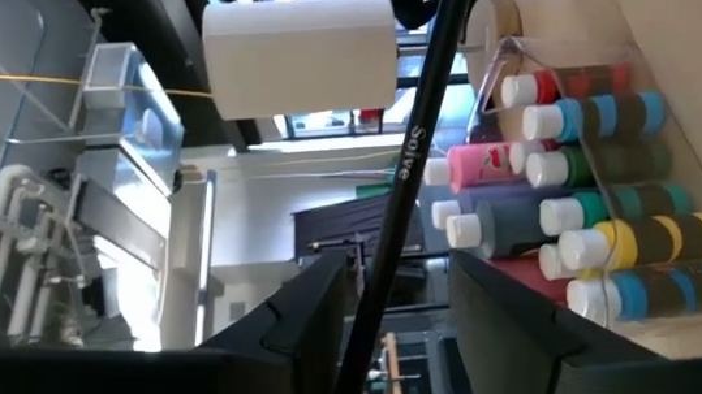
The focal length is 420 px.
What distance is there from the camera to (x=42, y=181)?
240.5 cm

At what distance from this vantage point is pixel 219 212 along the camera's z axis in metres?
4.756

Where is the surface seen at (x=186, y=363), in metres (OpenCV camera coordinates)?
(-0.014, 0.014, 0.035)

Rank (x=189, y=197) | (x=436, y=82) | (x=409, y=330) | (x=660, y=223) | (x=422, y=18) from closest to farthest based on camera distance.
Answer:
(x=436, y=82) → (x=660, y=223) → (x=422, y=18) → (x=409, y=330) → (x=189, y=197)

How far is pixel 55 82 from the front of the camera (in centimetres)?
281.7

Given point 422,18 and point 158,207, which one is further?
point 158,207

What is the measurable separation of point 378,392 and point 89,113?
2.909 metres

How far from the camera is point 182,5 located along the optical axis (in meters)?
3.485

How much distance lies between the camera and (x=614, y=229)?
280mm

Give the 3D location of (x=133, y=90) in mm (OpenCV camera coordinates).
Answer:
(-1598, -785, 3097)

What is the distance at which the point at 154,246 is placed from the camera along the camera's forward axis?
11.249ft

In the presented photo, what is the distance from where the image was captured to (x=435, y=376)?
2.879m

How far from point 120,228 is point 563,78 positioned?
3.205m

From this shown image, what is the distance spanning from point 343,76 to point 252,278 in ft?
13.643

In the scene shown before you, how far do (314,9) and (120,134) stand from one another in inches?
112.68

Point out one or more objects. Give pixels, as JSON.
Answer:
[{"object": "dark-handled paintbrush", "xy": [399, 191]}]

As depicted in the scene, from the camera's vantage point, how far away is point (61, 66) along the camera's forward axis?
289.8cm

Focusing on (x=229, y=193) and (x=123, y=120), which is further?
(x=229, y=193)
